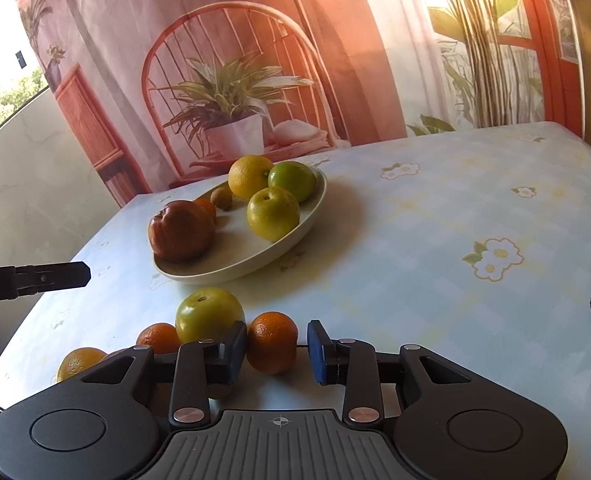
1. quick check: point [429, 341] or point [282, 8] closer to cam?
Point [429, 341]
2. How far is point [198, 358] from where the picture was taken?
8 centimetres
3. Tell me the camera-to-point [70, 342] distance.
26 centimetres
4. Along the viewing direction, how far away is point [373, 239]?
23 centimetres
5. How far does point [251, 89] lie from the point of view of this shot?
50 centimetres
